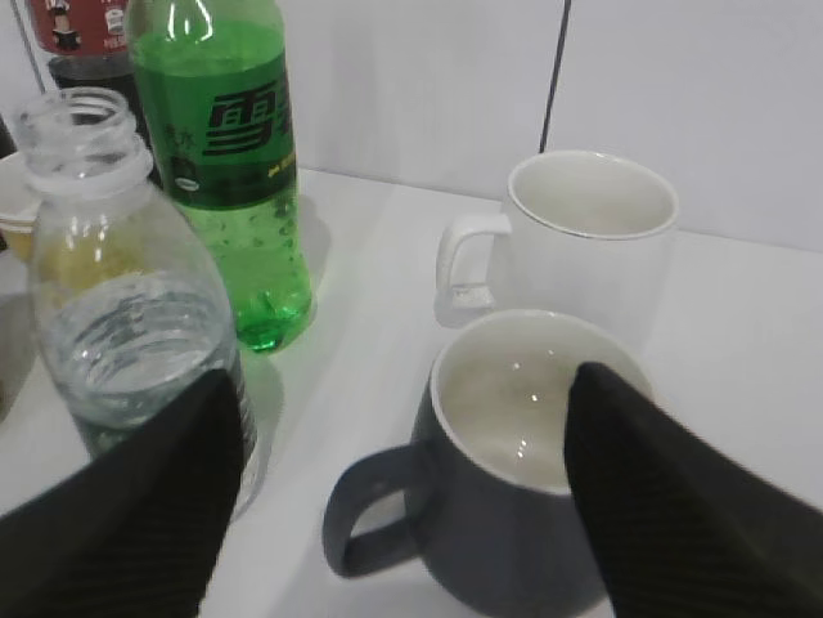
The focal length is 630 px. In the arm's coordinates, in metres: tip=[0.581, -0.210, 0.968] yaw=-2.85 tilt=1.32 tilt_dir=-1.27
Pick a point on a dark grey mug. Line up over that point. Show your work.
Dark grey mug: pixel (495, 534)
Where the gripper would land: below the picture
Offset right in the picture ~ 0.026 m
Offset up in the picture ~ 0.025 m
Picture right, in the arm's axes = (cos(yaw), sin(yaw)) = (cos(-2.85), sin(-2.85)) = (-0.958, -0.287)
Picture up, in the arm's axes = (-sin(yaw), cos(yaw)) = (0.287, -0.958)
Move = offset right * picture right + offset up * picture up = 0.026 * (-0.958, -0.287) + 0.025 * (0.287, -0.958) = (-0.018, -0.031) m
New position = tip + move = (0.581, -0.210) + (-0.018, -0.031) = (0.563, -0.241) m
Length of the move = sqrt((-0.018)**2 + (-0.031)**2) = 0.036 m
Already lined up (within 0.02 m)? 0.036 >= 0.02, so no
